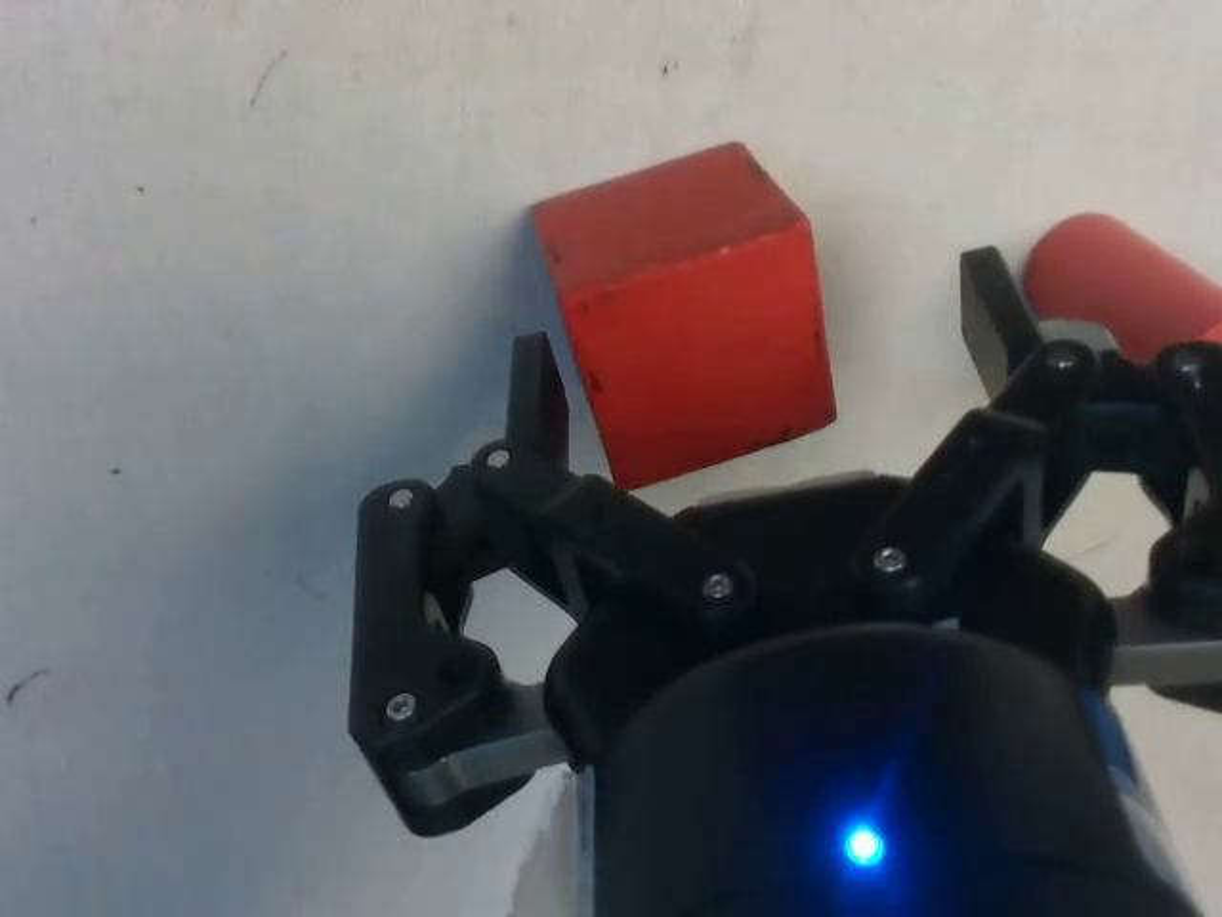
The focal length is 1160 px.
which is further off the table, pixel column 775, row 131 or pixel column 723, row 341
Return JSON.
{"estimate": "pixel column 723, row 341"}

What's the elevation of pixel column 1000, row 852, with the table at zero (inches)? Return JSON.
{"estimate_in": 7.4}

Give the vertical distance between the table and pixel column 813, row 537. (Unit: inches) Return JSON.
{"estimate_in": 5.2}

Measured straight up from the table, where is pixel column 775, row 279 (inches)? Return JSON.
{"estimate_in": 1.9}

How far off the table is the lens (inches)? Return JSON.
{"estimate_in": 9.7}

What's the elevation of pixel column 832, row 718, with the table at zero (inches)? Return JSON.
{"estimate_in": 6.7}

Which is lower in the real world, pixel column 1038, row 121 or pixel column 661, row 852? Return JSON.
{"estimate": "pixel column 1038, row 121"}

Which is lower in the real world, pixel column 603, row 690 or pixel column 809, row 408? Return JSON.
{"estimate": "pixel column 809, row 408"}

